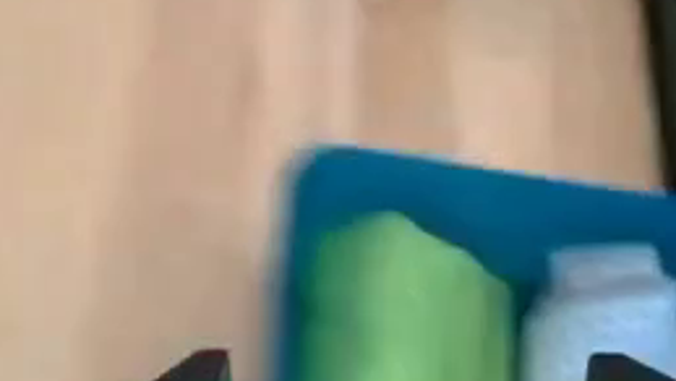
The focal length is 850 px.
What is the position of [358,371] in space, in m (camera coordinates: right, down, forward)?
(0.007, 0.060, 0.273)

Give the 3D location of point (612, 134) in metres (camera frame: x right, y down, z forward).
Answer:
(0.130, -0.026, 0.411)

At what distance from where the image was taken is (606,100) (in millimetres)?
420

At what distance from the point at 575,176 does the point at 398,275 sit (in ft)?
0.464

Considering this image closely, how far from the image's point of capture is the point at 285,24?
39.8cm

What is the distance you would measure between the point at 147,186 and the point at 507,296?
0.150m

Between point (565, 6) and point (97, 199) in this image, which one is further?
point (565, 6)

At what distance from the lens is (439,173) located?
291 mm

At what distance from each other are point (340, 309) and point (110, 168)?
4.80 inches

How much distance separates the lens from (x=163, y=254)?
33.2 cm

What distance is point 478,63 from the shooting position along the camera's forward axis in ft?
1.354

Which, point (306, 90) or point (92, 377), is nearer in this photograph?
point (92, 377)

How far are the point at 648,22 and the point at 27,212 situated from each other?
0.323m

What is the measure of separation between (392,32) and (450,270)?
151mm

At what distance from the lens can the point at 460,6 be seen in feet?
1.401

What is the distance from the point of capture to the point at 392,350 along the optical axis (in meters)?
0.279

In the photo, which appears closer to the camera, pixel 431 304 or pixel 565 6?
pixel 431 304

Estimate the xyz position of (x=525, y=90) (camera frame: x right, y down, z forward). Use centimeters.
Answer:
(8.9, -4.7, 41.2)

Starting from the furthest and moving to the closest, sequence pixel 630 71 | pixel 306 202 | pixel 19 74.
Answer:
pixel 630 71 > pixel 19 74 > pixel 306 202

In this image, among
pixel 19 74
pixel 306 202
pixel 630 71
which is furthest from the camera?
pixel 630 71

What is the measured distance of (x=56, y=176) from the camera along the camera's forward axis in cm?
33.7

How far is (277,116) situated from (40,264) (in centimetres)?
12.0

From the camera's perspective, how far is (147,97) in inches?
14.31
